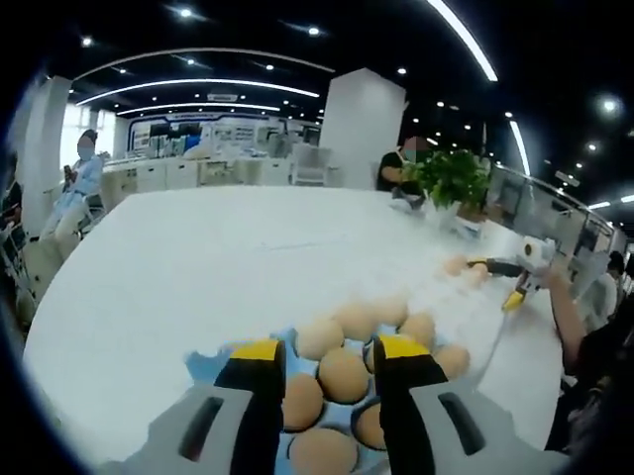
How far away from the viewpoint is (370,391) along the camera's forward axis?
0.133m

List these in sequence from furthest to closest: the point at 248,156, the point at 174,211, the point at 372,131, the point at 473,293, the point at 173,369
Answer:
the point at 372,131 → the point at 248,156 → the point at 174,211 → the point at 473,293 → the point at 173,369

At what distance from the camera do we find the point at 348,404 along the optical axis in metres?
0.123

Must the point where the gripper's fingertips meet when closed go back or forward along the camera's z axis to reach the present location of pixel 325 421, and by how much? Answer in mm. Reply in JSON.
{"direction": "back", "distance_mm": 19}

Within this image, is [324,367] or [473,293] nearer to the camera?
[324,367]

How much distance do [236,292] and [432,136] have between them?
508.5 cm

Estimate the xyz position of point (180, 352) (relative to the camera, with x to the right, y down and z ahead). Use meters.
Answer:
(-0.153, 0.118, 0.160)

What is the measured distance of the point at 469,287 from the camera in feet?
1.011

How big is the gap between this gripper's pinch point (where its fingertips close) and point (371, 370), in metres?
0.081

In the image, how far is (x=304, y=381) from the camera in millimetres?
132

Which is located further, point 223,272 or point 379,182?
point 379,182

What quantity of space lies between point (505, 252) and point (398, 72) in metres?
3.479

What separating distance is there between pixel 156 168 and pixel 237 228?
89.06 inches

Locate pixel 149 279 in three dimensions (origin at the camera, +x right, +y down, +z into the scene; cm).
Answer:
(-27.5, 6.0, 23.9)

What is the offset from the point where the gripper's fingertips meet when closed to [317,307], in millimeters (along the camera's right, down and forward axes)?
(-8, 39, 151)

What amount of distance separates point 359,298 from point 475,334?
0.170m

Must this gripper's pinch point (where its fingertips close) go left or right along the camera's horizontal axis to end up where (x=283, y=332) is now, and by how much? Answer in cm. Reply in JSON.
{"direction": "left", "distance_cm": 3.6}

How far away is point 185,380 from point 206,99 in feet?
22.364

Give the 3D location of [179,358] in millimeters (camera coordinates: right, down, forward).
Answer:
(-150, 121, 153)

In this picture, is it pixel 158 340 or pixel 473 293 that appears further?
pixel 473 293

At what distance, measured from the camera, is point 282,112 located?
4.646m

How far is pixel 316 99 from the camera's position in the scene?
4.323 metres

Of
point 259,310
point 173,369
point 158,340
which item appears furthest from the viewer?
point 259,310

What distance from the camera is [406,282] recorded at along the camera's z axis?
30.3 cm

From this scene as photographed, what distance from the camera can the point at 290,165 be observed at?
8.640 feet

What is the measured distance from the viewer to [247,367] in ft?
0.248

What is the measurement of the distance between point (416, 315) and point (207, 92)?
6.680m
